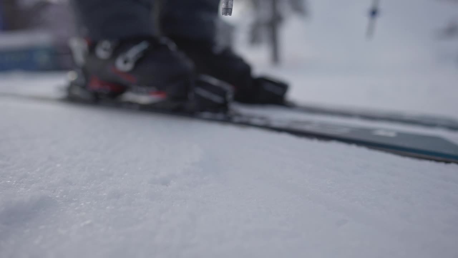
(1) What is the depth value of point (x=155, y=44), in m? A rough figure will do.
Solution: Depth: 0.60m.
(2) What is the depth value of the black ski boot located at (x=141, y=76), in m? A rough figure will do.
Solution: Depth: 0.59m.
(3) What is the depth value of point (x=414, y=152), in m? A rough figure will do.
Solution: Depth: 0.41m.
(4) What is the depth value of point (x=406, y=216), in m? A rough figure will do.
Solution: Depth: 0.29m.
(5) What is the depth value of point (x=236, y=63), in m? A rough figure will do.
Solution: Depth: 0.70m.
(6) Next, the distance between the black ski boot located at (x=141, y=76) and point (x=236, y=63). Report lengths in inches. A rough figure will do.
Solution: roughly 9in
